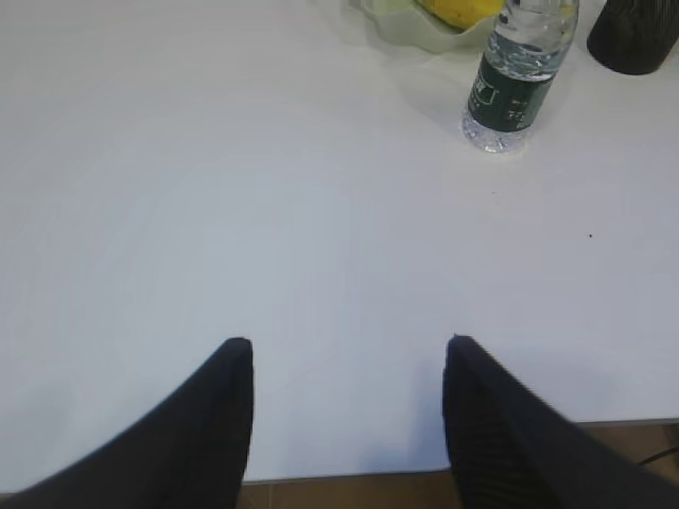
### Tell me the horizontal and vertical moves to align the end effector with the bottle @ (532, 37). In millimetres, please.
right by 134 millimetres / up by 71 millimetres

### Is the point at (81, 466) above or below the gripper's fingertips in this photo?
below

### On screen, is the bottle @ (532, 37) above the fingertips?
yes

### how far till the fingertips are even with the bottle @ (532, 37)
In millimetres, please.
~305 millimetres

